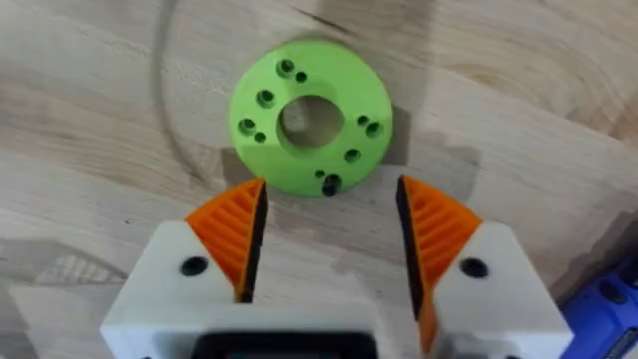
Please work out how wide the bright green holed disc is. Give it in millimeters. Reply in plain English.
Close to 87 mm.

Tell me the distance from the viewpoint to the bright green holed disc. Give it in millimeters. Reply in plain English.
Close to 183 mm.

